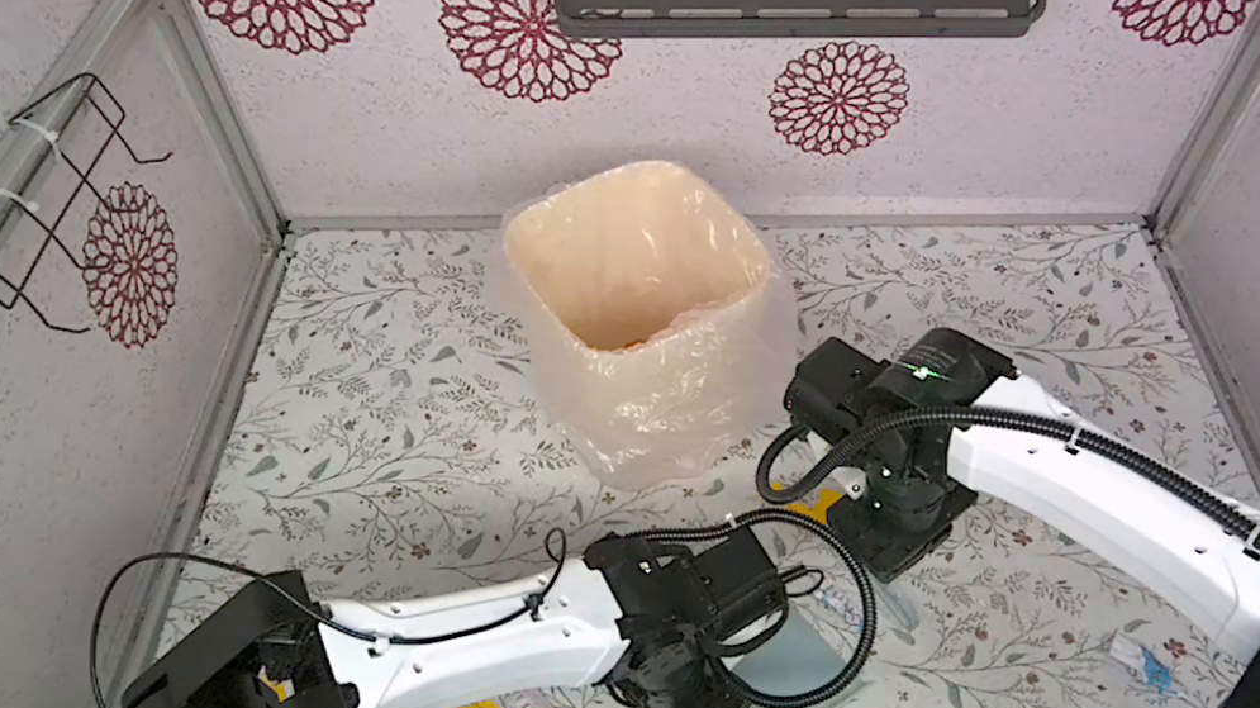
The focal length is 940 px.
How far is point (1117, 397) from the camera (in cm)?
107.2
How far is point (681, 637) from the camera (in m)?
0.591
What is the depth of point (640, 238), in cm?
97.9
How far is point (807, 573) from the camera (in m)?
0.757
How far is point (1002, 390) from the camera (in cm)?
55.2
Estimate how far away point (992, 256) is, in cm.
121.2
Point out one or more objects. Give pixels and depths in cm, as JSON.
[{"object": "blue white scrap", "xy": [1135, 655], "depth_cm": 86.9}]
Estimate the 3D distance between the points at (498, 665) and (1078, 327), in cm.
87.0
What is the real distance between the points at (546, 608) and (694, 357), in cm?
30.3
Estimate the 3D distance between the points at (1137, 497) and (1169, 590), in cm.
5.0
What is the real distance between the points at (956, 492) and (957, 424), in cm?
19.6
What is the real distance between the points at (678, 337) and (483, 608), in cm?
31.7
